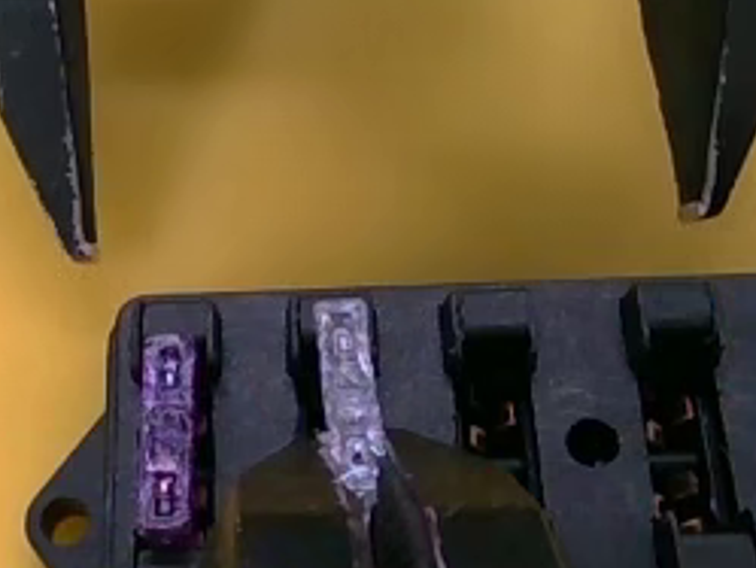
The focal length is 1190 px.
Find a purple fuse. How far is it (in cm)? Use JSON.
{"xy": [171, 359], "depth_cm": 11.5}
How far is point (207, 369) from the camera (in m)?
0.12
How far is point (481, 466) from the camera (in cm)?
9.5
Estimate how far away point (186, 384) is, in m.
0.11
